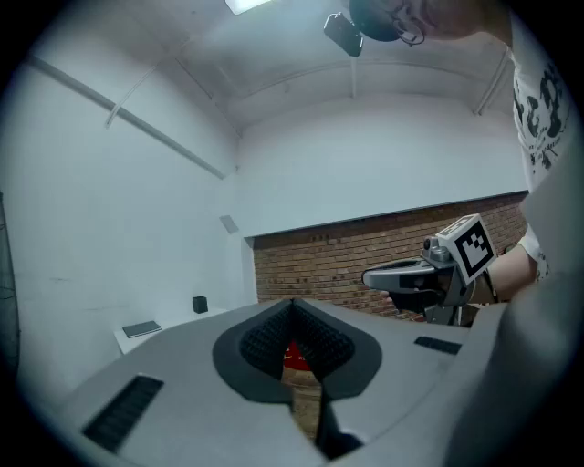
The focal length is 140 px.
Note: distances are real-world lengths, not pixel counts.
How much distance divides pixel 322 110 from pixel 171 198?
7.261 feet

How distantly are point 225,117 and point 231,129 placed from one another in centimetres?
22.7

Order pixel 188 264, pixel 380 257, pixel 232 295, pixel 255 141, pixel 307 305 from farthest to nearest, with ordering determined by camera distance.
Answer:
pixel 255 141 → pixel 232 295 → pixel 380 257 → pixel 188 264 → pixel 307 305

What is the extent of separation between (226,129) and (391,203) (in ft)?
7.749

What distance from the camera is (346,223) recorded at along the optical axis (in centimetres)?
142.9

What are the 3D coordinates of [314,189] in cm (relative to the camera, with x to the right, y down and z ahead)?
(23.7, -47.1, 144.8)

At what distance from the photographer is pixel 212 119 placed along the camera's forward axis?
1.362 m

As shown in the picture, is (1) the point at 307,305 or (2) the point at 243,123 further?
(2) the point at 243,123

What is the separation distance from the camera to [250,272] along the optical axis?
1612 millimetres

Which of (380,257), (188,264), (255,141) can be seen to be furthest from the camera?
(255,141)

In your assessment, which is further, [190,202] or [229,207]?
[229,207]

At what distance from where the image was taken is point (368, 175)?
129.1 cm

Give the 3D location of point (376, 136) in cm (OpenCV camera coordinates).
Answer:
(100.8, -116.1, 130.9)

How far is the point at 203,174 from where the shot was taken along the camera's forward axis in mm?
1334

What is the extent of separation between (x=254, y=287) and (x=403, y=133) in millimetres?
2695

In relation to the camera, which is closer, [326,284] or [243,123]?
[326,284]

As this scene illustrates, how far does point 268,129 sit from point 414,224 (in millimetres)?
2386

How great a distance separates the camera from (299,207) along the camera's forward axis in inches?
57.56

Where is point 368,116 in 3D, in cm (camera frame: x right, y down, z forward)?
(100.9, -155.5, 137.5)

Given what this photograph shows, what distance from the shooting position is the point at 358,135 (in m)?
1.384

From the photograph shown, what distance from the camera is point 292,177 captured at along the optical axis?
155.4 centimetres

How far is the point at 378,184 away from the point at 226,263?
187.0 centimetres

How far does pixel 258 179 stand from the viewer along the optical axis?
1.697 meters
